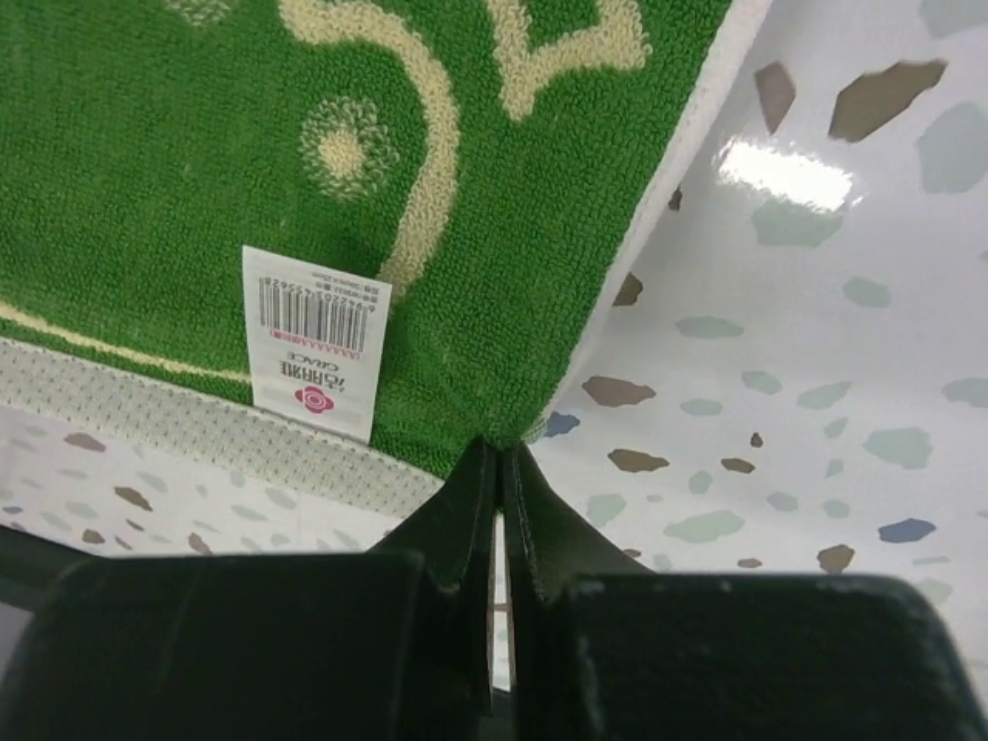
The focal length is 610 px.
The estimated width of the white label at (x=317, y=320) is thirty-one millimetres.
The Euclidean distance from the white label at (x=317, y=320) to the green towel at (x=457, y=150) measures forty-six millimetres.
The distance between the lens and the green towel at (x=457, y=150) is one hundred twenty-four millimetres.
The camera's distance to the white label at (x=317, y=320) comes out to one hundred thirty millimetres.
